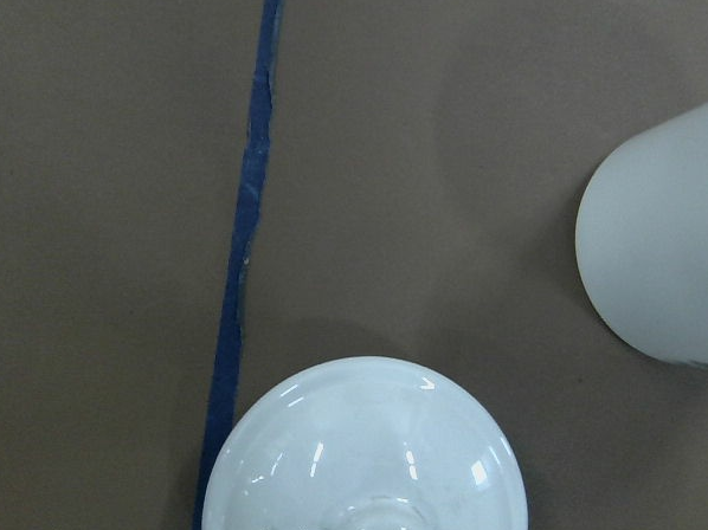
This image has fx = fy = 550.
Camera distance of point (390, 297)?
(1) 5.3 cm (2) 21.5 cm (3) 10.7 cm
2
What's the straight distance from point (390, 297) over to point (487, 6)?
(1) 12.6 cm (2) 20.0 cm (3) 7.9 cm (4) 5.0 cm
1
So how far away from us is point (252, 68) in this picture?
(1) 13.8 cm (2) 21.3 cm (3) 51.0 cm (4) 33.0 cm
2
